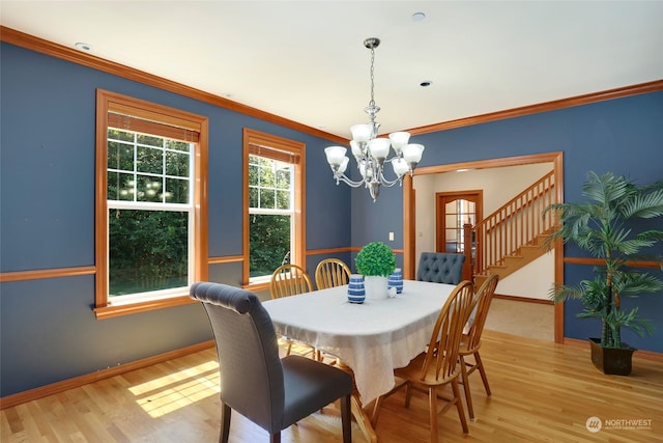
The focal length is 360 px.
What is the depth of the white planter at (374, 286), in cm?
260.7
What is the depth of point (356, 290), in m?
2.453
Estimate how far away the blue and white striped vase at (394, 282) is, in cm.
288.5
